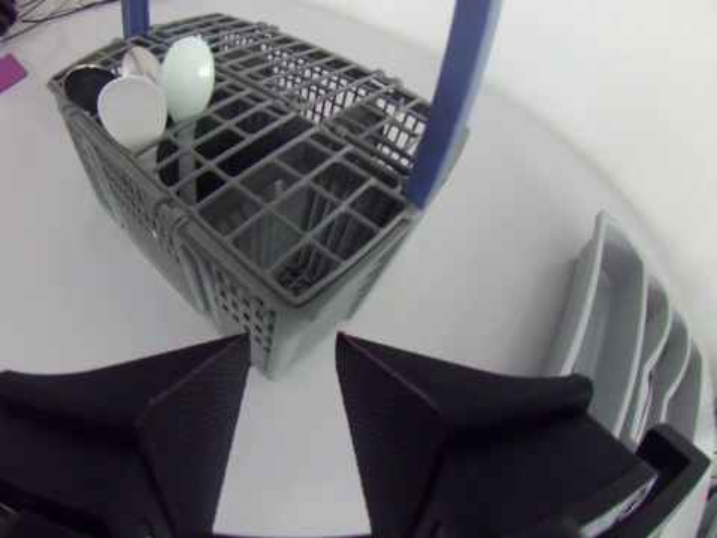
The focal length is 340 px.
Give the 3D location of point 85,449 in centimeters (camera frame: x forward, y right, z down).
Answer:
(2.9, -3.3, 2.5)

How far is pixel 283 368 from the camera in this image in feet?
0.57

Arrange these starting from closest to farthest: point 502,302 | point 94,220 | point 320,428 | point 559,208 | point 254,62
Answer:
point 254,62 < point 320,428 < point 94,220 < point 502,302 < point 559,208

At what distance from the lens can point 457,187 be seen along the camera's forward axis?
1.095 feet

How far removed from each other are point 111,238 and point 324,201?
19.5cm

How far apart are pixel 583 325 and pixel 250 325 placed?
0.774ft

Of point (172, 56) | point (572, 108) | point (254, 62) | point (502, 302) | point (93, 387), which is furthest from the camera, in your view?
point (572, 108)

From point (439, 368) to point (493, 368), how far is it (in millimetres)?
198

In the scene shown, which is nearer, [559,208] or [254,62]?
[254,62]

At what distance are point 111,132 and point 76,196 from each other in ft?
0.58

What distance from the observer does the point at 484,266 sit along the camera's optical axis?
0.945ft

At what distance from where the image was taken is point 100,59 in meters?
0.13

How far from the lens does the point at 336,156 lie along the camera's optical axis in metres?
0.13

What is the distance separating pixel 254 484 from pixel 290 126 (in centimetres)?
19.0

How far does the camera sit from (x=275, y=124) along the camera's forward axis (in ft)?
0.43

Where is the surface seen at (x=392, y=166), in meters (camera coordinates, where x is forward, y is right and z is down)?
(0.133, 0.014, -0.041)

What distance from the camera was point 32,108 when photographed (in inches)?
9.74

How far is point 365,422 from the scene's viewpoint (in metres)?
0.08

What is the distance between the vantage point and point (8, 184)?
7.59 inches

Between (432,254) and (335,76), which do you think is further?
(432,254)

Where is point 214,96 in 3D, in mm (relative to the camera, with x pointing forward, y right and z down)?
(136, -66, -83)

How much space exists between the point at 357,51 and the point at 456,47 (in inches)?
18.89

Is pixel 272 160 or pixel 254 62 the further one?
pixel 254 62
